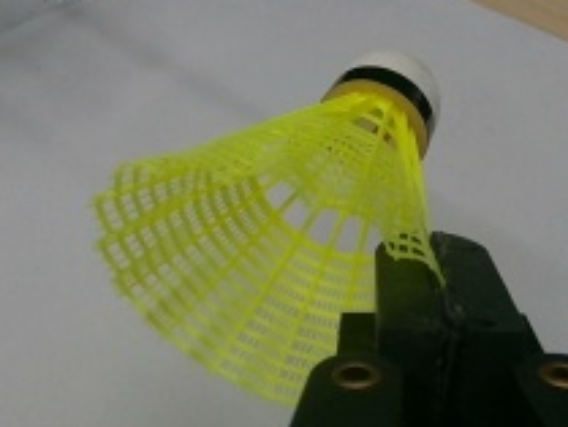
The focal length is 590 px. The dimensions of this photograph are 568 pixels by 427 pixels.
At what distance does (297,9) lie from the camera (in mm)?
308

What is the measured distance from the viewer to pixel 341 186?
0.12 m

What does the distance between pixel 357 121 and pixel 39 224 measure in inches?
6.22

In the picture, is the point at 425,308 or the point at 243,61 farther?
the point at 243,61

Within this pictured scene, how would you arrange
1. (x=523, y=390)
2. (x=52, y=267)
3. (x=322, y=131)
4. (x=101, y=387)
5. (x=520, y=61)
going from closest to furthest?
(x=523, y=390) < (x=322, y=131) < (x=101, y=387) < (x=52, y=267) < (x=520, y=61)

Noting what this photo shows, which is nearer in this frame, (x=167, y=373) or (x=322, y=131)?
(x=322, y=131)

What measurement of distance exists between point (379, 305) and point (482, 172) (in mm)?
167

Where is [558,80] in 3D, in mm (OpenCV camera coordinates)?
(128, -63, 263)

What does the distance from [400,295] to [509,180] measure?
0.537ft

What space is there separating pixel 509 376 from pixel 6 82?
271mm

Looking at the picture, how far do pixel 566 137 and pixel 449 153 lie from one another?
5.3 cm

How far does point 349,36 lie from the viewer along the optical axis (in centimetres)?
29.2

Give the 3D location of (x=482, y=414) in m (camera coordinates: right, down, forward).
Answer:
(0.026, 0.026, 0.073)

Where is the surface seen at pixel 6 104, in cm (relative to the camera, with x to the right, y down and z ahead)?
(-11.6, -4.6, 27.5)

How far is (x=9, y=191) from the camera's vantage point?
243 mm

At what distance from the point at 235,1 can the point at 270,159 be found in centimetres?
22.5

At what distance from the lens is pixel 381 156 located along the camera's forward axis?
4.43 inches

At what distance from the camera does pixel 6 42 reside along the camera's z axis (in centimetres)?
30.2

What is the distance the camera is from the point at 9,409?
189mm

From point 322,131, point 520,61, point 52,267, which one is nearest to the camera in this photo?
point 322,131

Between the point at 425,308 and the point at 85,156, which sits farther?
the point at 85,156

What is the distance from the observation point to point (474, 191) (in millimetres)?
227

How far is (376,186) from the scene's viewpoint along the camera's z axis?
116 millimetres
